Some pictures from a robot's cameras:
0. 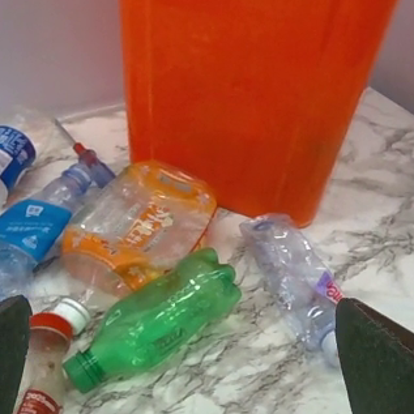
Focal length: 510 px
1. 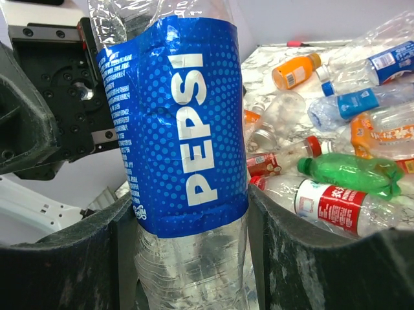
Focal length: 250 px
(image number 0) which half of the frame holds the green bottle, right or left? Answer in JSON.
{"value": "left"}
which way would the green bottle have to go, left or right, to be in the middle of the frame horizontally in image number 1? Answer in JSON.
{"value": "left"}
